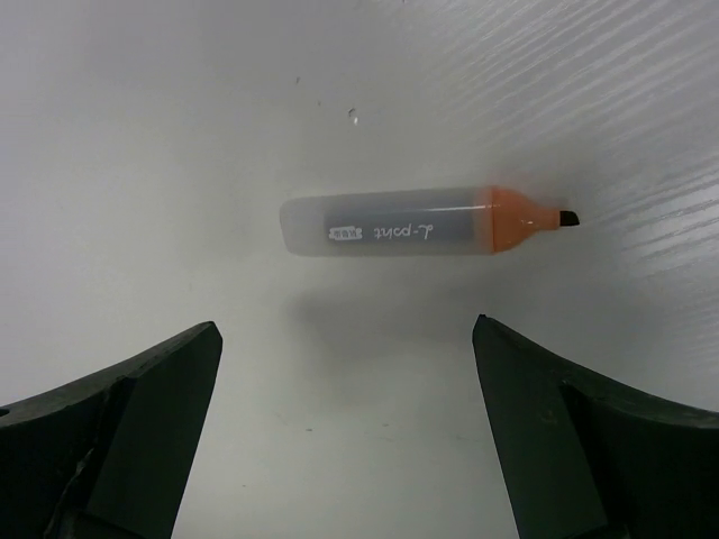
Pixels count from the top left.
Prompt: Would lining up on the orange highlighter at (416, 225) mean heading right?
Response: yes

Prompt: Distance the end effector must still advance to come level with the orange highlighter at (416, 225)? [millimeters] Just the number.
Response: 36

